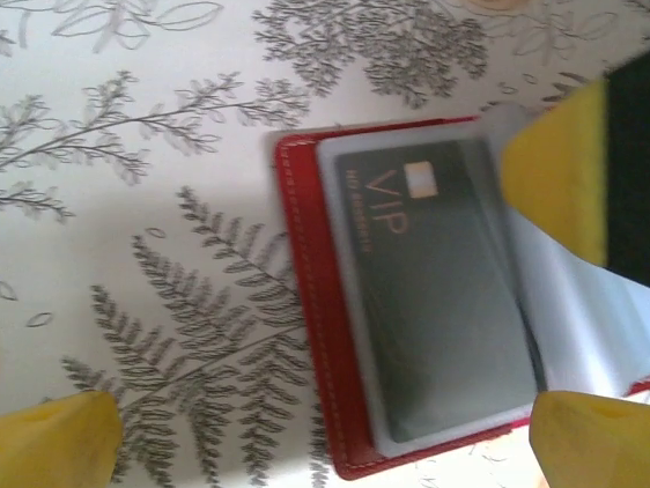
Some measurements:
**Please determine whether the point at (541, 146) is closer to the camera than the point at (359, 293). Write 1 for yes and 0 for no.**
1

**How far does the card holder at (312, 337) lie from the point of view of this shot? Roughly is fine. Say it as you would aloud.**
Thirteen centimetres.

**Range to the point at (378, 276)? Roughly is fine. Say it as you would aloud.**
Thirteen centimetres.

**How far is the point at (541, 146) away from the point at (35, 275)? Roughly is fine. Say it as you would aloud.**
Fourteen centimetres.

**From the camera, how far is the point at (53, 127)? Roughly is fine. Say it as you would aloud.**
Thirteen centimetres.

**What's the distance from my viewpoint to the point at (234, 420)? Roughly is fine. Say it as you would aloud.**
Thirteen centimetres.

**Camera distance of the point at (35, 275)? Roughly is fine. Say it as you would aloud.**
Thirteen centimetres.

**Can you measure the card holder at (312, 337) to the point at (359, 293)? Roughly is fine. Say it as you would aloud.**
Two centimetres.

